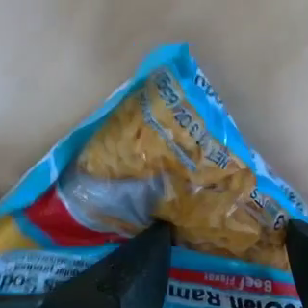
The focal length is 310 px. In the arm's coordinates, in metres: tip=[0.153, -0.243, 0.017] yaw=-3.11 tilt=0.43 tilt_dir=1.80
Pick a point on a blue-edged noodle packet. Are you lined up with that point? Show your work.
Blue-edged noodle packet: pixel (149, 194)
Spot straight below the gripper: (227, 231)
Error right in the image ≈ -0.026 m
Error up in the image ≈ 0.013 m
Image right, in the arm's axes = (cos(yaw), sin(yaw)) = (cos(-3.11), sin(-3.11)) = (-1.000, -0.032)
Image up, in the arm's axes = (-sin(yaw), cos(yaw)) = (0.032, -1.000)
Move = error right × image right + error up × image up = -0.026 × (-1.000, -0.032) + 0.013 × (0.032, -1.000) = (0.026, -0.012) m
New position = tip + move = (0.153, -0.243) + (0.026, -0.012) = (0.179, -0.255) m
Length of the move = √(0.026² + (-0.012)²) = 0.029 m
Lined up (within 0.02 m)? 0.029 ≥ 0.02, so no
